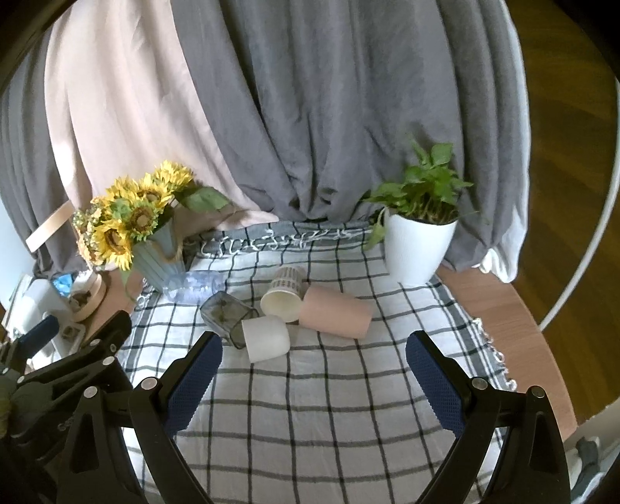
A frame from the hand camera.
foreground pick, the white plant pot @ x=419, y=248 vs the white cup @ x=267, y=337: white cup
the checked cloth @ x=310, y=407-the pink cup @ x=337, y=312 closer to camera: checked cloth
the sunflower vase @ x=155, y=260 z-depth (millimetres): 413
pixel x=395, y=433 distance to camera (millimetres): 247
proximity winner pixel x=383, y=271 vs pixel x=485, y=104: pixel x=485, y=104
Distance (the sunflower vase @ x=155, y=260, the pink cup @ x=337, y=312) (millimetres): 374
